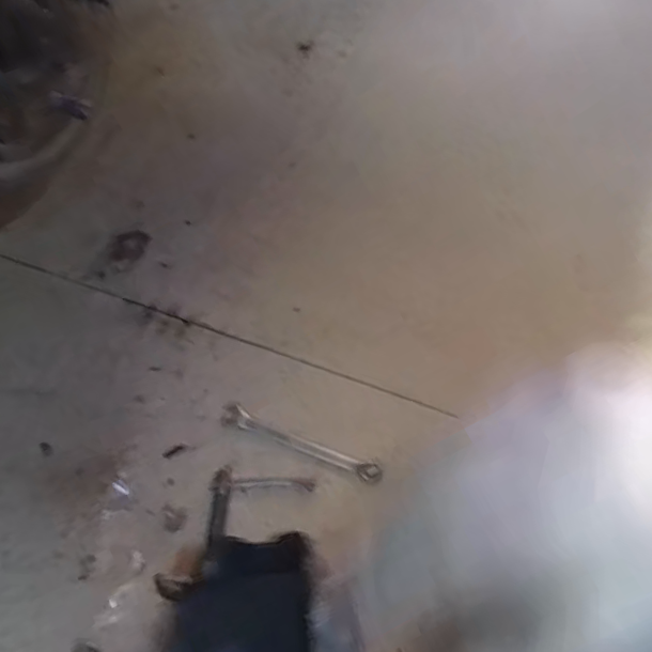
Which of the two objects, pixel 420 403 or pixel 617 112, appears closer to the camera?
pixel 420 403

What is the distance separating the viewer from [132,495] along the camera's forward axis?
643 mm

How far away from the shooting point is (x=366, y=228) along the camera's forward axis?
0.78 m

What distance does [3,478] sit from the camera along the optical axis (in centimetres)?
66.9

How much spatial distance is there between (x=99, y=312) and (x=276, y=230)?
24.1 centimetres

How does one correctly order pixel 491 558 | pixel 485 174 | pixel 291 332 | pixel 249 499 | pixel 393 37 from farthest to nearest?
pixel 393 37 > pixel 485 174 > pixel 291 332 > pixel 249 499 > pixel 491 558

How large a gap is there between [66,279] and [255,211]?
253 millimetres

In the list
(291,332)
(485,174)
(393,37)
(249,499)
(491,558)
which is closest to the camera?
(491,558)

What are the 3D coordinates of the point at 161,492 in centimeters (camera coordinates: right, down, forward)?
(-17.5, 17.8, 64.4)

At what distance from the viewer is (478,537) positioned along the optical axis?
159mm

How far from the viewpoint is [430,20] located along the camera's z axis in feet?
2.96

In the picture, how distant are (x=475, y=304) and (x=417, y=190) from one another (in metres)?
0.18

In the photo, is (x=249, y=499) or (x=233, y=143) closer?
(x=249, y=499)

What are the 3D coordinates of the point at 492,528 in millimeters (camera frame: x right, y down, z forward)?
(44, 53, 159)

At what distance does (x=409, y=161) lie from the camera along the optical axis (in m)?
0.81

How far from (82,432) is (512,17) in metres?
0.83

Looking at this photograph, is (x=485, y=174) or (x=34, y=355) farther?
(x=485, y=174)

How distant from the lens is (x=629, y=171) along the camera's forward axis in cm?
77.6

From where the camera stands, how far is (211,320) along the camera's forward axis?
723 millimetres

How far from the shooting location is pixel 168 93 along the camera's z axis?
0.86m

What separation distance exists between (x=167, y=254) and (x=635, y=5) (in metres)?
0.77

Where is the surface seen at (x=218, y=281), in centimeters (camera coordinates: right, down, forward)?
(-13.3, -5.5, 74.6)

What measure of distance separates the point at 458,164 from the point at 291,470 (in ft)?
1.50
